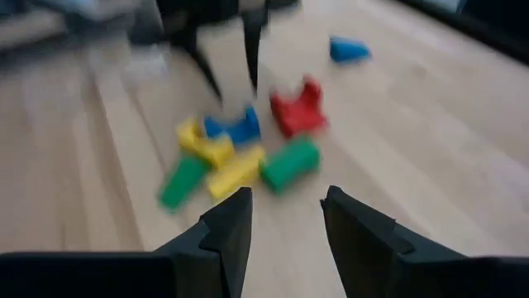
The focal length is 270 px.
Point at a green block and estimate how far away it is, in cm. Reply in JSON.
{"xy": [296, 160], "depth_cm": 27.0}
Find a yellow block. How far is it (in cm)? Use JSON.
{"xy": [237, 173], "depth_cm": 28.3}
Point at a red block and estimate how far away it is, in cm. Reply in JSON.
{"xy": [300, 118], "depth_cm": 31.8}
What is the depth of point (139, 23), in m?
0.265
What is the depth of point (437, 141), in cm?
30.6
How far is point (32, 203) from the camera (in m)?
0.294
